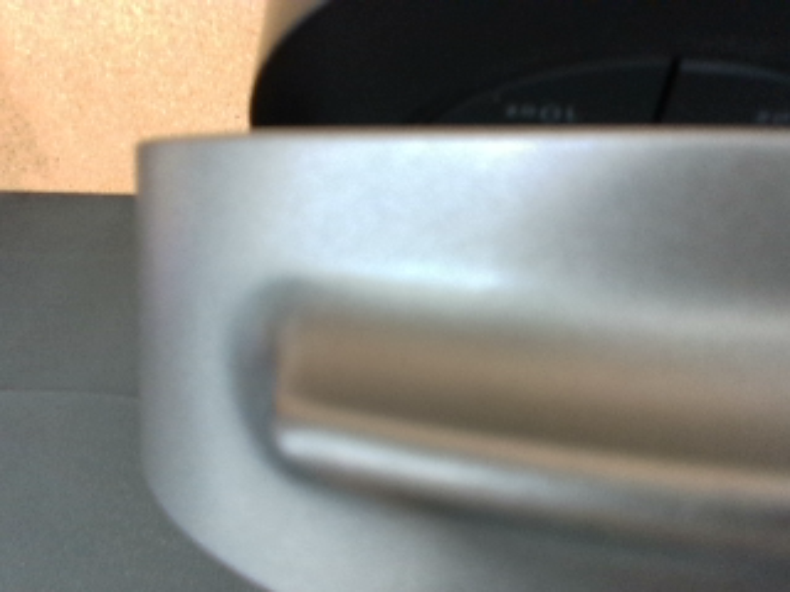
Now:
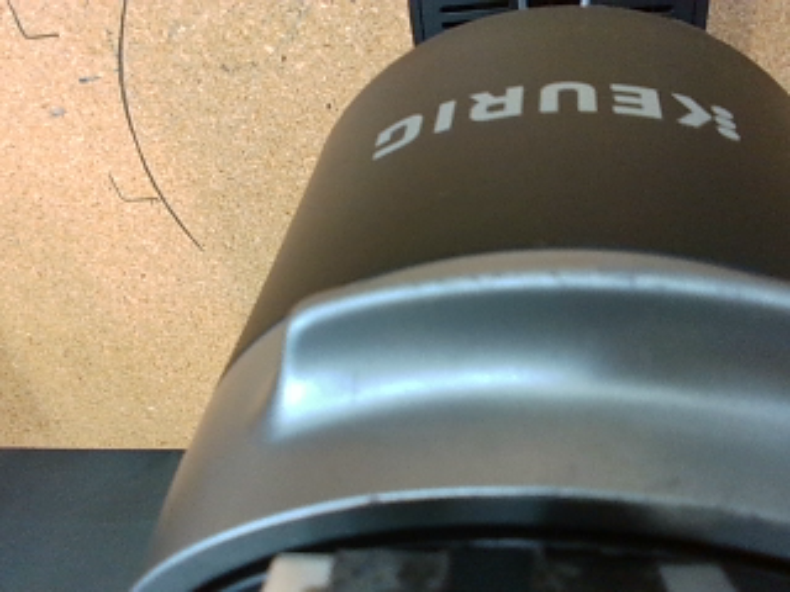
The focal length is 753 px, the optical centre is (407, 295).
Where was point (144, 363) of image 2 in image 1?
[146, 90]
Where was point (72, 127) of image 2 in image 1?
out of view
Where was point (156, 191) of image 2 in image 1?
out of view
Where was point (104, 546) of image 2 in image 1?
[108, 272]
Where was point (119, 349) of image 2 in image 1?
[121, 71]
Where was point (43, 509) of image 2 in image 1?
[44, 242]
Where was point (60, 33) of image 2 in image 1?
out of view
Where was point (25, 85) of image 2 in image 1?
out of view
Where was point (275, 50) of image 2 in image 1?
out of view
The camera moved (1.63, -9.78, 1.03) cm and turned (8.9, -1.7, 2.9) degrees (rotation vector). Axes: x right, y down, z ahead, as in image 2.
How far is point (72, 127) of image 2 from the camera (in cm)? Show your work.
Match in image 1: out of view, so can't triangulate
Depth by eye ≈ 41.5 cm
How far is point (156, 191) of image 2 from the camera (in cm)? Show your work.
Match in image 1: out of view, so can't triangulate
Depth by eye ≈ 43.6 cm
